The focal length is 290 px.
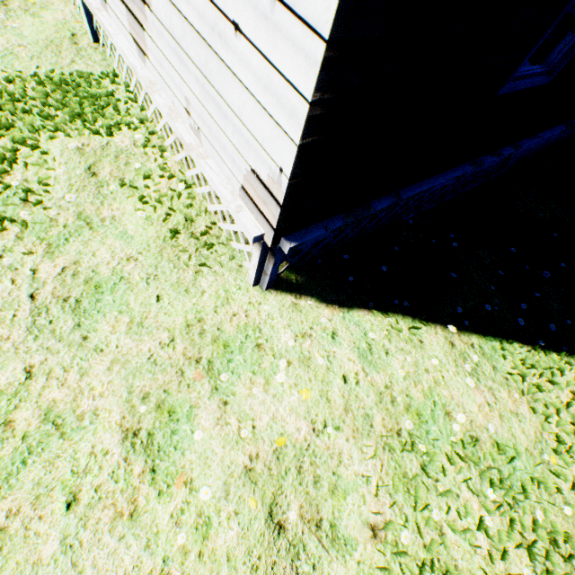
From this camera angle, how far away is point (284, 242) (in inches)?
91.8

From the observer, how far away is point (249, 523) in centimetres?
207

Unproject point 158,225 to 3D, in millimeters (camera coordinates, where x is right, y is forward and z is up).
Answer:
(-1467, 3271, 700)

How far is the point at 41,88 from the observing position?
3.75 metres

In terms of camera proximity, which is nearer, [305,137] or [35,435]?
[305,137]

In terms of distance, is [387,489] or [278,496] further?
[387,489]

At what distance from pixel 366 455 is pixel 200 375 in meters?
1.58

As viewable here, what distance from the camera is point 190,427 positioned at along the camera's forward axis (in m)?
2.32

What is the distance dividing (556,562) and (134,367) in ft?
12.6

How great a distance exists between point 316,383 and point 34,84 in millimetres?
5259

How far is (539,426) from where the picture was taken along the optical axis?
2.98 m

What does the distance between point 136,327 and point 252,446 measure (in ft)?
4.95

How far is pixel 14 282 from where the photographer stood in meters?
2.71

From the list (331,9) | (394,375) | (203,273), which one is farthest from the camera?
(203,273)

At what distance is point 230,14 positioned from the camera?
1576mm

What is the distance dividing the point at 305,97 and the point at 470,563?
11.3 feet

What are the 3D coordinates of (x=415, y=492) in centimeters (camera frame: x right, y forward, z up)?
(106, 237, -169)

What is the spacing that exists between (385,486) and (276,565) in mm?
1006

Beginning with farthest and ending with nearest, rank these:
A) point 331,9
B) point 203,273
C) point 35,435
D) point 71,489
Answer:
point 203,273
point 35,435
point 71,489
point 331,9

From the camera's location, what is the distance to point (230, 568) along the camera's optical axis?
1938mm

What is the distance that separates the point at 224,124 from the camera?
214cm

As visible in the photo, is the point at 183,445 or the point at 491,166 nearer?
the point at 183,445

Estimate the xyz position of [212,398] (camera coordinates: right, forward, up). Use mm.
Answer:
(-646, 2475, -955)
